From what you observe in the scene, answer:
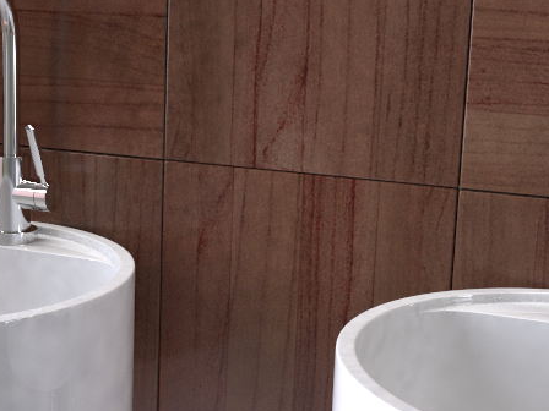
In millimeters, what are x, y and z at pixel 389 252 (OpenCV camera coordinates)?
(115, 47, 1105)

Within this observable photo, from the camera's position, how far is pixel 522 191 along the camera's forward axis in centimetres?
105

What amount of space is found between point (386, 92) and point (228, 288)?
0.90 ft

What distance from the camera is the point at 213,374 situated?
1195 millimetres

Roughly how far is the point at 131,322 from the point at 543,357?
38 cm

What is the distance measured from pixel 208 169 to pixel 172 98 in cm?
9

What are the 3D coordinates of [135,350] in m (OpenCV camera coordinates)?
(-0.16, 0.16, 1.22)

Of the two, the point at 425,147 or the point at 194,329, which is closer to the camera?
the point at 425,147

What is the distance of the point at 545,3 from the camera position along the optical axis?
101 centimetres

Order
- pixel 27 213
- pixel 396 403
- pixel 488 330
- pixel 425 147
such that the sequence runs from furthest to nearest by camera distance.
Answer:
pixel 27 213 > pixel 425 147 > pixel 488 330 > pixel 396 403

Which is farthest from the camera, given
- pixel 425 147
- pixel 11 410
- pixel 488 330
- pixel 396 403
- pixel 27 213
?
pixel 27 213

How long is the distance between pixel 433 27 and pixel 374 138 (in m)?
0.12

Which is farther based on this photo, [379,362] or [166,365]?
[166,365]

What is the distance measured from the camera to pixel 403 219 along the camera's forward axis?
1.09 metres

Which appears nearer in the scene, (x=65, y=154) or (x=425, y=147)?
(x=425, y=147)

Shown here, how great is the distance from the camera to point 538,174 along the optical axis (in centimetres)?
104

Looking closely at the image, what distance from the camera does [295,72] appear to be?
110 centimetres

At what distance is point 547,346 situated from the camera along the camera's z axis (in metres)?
0.99

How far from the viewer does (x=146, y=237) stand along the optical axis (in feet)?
3.91

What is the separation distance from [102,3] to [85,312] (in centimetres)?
38

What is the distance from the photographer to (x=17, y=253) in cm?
115

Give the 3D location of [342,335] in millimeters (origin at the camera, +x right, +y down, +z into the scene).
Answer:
(54, 105, 884)

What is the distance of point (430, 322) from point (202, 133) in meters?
0.32
